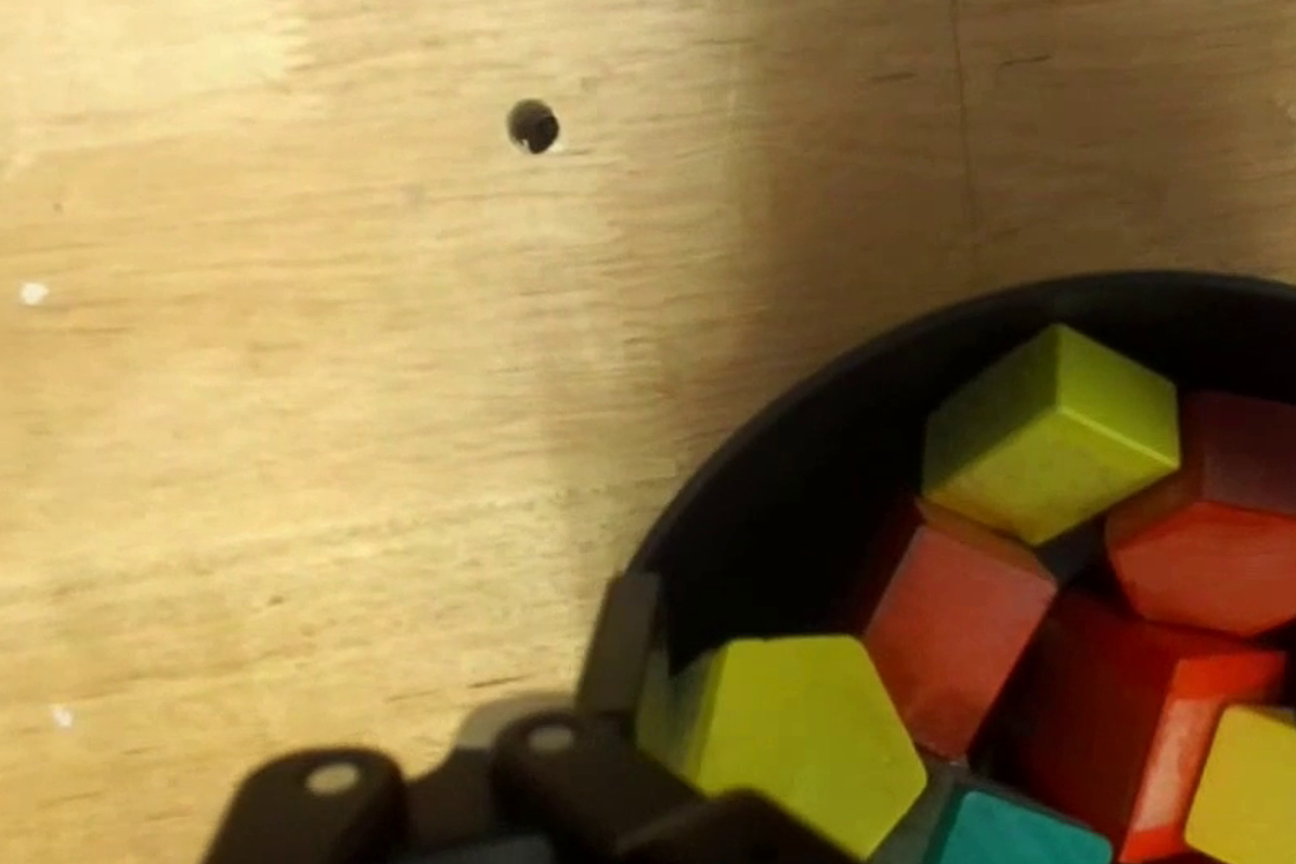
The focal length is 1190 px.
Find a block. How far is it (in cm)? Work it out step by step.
Position in the image: (949, 631)
Edges: (875, 603), (1014, 666)
Size in pixels = √((1014 − 875)² + (666 − 603)²) = 153 px
True size ≈ 2.7 cm
Depth = focal length × true size / size in pixels = 1190 × 2.7 / 153 = 21.0 cm
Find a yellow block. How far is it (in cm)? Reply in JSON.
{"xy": [803, 735], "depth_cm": 18.1}
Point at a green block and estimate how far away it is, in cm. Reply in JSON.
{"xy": [1021, 845], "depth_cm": 19.6}
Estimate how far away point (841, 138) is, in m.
0.222
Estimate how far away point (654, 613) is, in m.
0.143
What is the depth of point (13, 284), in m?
0.229
